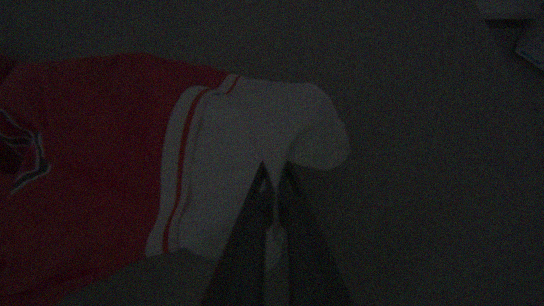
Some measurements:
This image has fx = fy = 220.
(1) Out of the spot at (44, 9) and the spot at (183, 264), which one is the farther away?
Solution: spot at (44, 9)
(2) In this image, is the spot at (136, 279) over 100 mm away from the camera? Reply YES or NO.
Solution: YES
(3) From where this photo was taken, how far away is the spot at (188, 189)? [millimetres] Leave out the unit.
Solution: 143
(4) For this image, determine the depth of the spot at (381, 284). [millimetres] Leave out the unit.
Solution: 153
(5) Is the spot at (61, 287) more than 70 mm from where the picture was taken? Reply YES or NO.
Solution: YES
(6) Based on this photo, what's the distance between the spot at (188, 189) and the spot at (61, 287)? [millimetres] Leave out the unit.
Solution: 115
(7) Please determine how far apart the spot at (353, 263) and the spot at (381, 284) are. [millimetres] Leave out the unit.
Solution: 24
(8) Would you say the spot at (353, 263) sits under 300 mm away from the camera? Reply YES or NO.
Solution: YES
